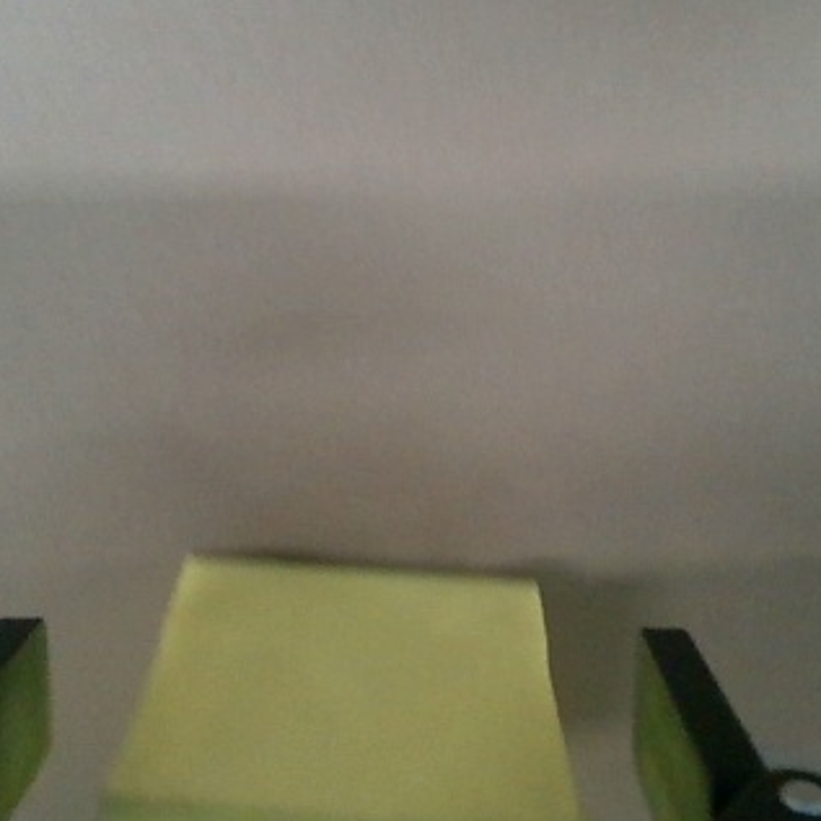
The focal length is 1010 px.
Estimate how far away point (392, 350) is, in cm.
16.7
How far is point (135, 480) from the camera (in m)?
0.175
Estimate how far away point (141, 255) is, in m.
0.165
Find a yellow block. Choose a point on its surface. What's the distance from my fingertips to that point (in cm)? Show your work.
Where the fingertips would meet: at (343, 678), depth: about 16.4 cm
Yellow block: at (337, 742), depth: about 13.5 cm
Ahead = object depth - fingertip depth = 13.5 - 16.4 = -2.9 cm
Right of the fingertips: about 0.1 cm
Down from the fingertips: about -0.2 cm
Total distance = sqrt(ahead^2 + right^2 + down^2) = sqrt((-2.9)^2 + 0.1^2 + (-0.2)^2) = 2.9 cm
